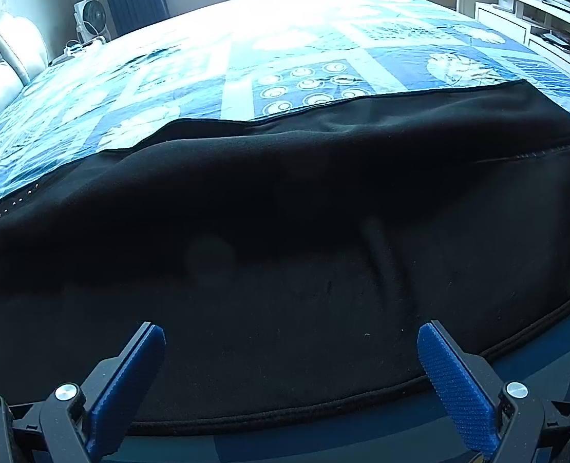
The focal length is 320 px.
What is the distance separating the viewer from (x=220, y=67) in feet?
1.616

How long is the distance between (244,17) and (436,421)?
103.4cm

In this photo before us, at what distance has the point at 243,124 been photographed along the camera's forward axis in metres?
0.317

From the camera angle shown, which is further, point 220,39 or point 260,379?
point 220,39

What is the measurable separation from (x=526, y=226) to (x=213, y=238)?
238 mm

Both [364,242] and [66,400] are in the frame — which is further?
[364,242]

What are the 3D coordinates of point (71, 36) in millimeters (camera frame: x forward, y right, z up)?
(1695, -1701, 1547)

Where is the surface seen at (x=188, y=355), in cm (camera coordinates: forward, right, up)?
(17.1, -5.7, -7.4)

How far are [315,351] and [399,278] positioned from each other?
0.226 ft

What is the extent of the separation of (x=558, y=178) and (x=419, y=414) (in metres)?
0.251

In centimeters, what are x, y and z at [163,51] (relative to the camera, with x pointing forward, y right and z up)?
(69.9, -32.7, 48.4)

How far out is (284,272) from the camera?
200 millimetres

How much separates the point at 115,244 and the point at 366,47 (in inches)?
19.10

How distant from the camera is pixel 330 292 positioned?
7.37 inches

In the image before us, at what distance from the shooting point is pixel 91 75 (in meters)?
0.747

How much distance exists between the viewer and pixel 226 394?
0.506 ft

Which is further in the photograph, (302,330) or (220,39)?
(220,39)

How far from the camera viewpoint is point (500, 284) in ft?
0.545

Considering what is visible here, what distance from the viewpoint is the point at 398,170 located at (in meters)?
0.237

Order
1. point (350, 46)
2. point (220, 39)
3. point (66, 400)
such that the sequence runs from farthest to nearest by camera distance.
point (220, 39) → point (350, 46) → point (66, 400)

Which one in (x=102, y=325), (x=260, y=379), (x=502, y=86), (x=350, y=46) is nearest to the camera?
(x=260, y=379)

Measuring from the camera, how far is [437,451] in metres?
0.116

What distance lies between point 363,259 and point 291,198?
0.073m
